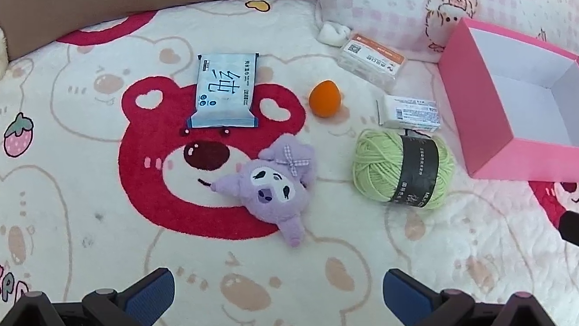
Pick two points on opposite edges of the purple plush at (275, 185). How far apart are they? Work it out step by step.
True size ≈ 9.7 cm
Edge pixels: (254, 216), (304, 145)
Apparent size = √((304 − 254)² + (216 − 145)²) = 87 px
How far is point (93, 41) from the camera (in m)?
0.435
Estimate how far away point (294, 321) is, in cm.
31.0
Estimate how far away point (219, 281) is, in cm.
32.2
